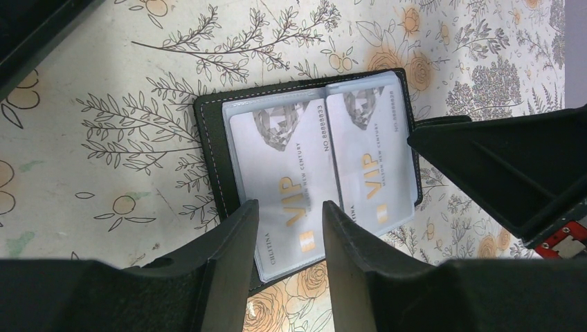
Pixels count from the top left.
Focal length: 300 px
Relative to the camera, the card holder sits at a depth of 13.9 centimetres.
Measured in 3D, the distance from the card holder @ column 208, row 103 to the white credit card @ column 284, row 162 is 4.7 centimetres.
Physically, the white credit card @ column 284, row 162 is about 8.8 centimetres in length.
